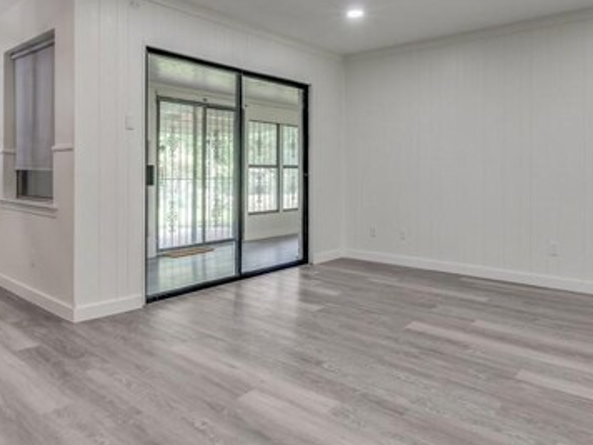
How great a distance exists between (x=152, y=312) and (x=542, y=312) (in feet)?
10.5

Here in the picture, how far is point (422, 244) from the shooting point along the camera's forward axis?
18.8ft

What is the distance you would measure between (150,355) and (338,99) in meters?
4.29

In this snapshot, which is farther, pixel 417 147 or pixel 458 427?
pixel 417 147

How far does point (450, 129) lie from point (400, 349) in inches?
120

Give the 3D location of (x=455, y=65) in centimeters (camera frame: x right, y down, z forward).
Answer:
(180, -180, 527)

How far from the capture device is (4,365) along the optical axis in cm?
284

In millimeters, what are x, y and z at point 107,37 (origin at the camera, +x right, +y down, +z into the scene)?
(-1531, -1500, 3570)

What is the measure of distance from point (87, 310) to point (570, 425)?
10.4ft

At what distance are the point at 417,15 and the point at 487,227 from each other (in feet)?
7.76

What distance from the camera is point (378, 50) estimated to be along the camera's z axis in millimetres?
5825

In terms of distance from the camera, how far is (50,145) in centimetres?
397

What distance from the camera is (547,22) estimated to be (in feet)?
15.2

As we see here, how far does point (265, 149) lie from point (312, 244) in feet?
8.00

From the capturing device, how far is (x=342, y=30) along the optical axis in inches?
198

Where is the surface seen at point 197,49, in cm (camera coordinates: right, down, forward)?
(-95, -166, 427)

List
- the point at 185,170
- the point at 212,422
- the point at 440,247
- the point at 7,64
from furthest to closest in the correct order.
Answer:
the point at 185,170
the point at 440,247
the point at 7,64
the point at 212,422

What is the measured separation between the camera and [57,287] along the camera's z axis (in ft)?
12.4

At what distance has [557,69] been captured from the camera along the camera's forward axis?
4674 mm

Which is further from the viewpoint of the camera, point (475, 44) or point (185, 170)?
point (185, 170)

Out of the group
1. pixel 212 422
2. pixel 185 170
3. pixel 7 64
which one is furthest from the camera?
pixel 185 170

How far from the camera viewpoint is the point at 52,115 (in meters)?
3.93

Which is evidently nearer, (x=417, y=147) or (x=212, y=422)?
(x=212, y=422)
